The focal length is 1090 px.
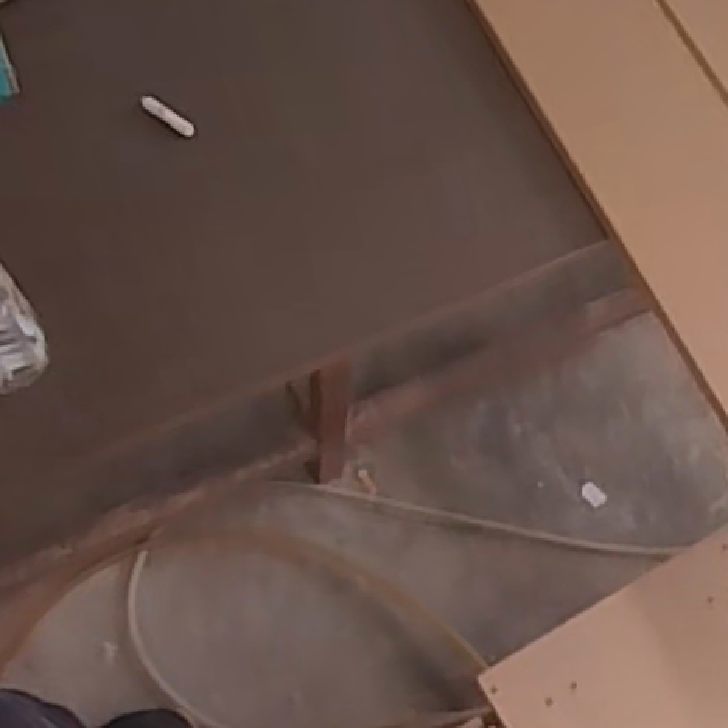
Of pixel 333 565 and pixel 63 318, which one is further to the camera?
pixel 333 565

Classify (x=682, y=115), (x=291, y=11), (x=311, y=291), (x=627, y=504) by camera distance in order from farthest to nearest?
(x=627, y=504), (x=682, y=115), (x=291, y=11), (x=311, y=291)

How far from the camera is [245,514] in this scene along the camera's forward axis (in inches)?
58.97

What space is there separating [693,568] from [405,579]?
0.460m

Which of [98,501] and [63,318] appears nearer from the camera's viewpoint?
[63,318]

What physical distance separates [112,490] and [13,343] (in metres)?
0.588

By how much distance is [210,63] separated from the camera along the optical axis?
1.031 metres

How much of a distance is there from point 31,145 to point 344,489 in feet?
2.264

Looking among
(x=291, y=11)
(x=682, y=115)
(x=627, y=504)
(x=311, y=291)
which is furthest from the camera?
(x=627, y=504)

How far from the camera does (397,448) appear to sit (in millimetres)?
1546

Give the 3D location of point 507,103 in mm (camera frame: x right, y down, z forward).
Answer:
(138, -248, 1050)

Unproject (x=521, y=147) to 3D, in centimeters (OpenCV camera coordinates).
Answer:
(14.7, -20.0, 101.6)

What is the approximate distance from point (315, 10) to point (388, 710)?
0.847 meters

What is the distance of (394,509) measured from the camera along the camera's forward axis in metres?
1.517

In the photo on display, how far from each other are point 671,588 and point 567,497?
0.430 metres

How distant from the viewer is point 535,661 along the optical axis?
3.550 feet

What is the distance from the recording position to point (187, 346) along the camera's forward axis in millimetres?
919

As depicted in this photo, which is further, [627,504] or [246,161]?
[627,504]

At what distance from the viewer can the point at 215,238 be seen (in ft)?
3.169

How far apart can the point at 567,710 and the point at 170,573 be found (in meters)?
0.602

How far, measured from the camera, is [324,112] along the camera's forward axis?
102.1 cm

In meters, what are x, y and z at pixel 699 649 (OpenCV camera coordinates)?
(0.344, 0.293, 1.090)

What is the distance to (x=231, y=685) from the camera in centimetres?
139.7
